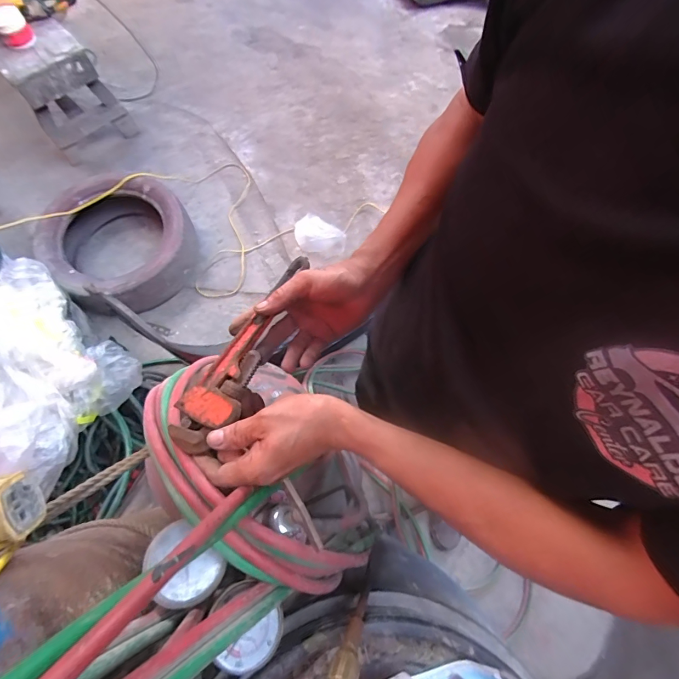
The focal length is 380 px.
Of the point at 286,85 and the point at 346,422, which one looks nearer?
the point at 346,422

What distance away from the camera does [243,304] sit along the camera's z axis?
1.500m

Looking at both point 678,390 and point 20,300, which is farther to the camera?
point 20,300

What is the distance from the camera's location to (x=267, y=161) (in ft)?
5.562

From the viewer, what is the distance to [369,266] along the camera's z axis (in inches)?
16.17

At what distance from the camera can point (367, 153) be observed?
1.753 m

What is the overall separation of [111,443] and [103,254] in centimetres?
75.3

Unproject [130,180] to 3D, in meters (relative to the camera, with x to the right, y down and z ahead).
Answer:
(-0.794, -0.605, 1.441)

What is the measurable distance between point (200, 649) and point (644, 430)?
0.995ft

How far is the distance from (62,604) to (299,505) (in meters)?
0.182

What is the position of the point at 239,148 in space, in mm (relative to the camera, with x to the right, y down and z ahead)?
(-455, -869, 1726)

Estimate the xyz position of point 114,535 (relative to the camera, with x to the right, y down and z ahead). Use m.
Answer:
(-0.269, 0.235, 0.455)

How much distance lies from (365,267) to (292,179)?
1.437 metres

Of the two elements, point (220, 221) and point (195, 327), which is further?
point (220, 221)

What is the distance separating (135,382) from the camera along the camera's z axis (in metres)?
1.173

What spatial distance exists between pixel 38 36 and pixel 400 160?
1433 millimetres

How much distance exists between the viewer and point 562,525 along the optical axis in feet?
0.911

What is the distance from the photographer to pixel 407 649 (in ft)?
1.236

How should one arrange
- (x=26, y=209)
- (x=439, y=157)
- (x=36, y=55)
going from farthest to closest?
(x=26, y=209), (x=36, y=55), (x=439, y=157)

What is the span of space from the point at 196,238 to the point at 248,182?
15.41 inches

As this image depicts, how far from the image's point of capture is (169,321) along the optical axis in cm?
140.3

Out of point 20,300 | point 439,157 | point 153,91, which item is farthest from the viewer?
point 153,91

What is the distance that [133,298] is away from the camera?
1.330m
